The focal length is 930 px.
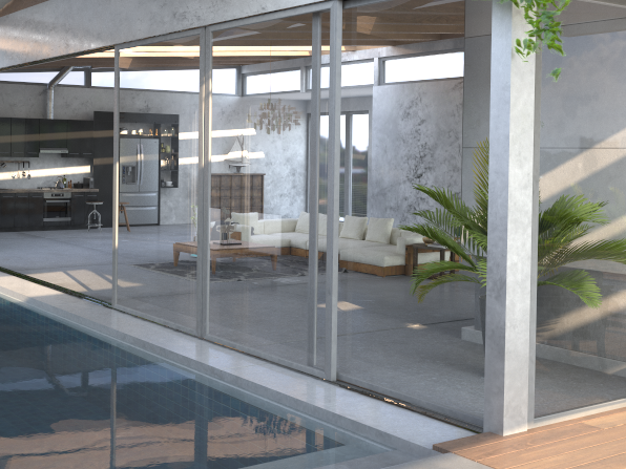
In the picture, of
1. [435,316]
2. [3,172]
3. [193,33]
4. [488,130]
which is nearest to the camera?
[488,130]

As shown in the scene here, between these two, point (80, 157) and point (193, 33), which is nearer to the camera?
point (193, 33)

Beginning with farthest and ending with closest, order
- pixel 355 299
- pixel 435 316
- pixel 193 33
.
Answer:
pixel 193 33, pixel 355 299, pixel 435 316

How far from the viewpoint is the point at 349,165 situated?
6.63m

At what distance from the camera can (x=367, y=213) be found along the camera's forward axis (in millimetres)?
6496

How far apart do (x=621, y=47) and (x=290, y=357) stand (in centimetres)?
323

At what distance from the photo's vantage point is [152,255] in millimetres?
8905

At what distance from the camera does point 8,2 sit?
12.0m

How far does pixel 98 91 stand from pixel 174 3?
12.0m

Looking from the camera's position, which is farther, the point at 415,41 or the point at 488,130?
the point at 415,41

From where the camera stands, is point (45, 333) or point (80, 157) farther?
point (80, 157)

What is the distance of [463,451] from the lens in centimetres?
517

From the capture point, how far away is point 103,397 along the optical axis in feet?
21.1

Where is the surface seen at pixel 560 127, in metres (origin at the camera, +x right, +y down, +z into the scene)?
(1.49, -0.65, 5.68)

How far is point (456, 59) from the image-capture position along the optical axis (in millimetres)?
5762

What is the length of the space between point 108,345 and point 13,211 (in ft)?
36.6

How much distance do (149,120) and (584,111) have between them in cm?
448

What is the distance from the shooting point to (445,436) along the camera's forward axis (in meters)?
5.53

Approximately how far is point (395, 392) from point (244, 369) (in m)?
1.31

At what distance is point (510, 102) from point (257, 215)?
2.70 metres

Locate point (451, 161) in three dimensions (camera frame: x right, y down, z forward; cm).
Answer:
(86, -46, 584)

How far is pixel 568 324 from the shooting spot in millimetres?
5858

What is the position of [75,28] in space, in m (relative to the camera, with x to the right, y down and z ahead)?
(-2.67, -2.30, 10.21)
